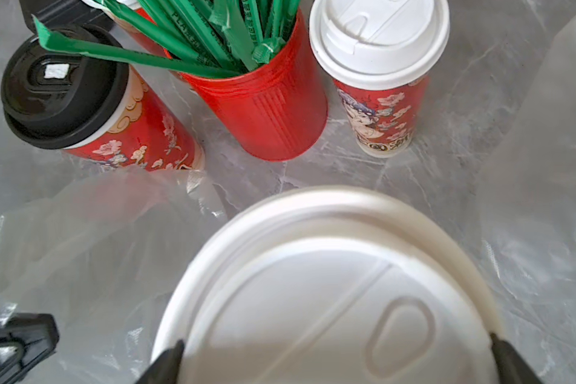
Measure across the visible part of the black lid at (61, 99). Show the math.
Physical size ≈ 7.9 cm
Opposite edges: (2, 82), (111, 114)
Apparent size = √((111 - 2)² + (114 - 82)²) = 114 px
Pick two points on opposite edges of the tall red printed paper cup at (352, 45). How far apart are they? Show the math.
Physical size ≈ 8.0 cm
Opposite edges: (310, 30), (428, 72)
Apparent size = √((428 - 310)² + (72 - 30)²) = 125 px
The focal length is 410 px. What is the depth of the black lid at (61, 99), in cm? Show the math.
Distance = focal length × physical size / apparent size = 410 × 7.9 / 114 = 28.4 cm
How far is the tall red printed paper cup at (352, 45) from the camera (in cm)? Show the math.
Distance = focal length × physical size / apparent size = 410 × 8.0 / 125 = 26.2 cm
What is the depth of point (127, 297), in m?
0.40
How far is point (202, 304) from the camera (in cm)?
9.5
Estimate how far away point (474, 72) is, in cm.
42.4
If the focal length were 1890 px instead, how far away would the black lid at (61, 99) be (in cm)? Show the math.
Distance = focal length × physical size / apparent size = 1890 × 7.9 / 114 = 131.0 cm
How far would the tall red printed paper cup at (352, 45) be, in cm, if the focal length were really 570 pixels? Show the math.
Distance = focal length × physical size / apparent size = 570 × 8.0 / 125 = 36.5 cm
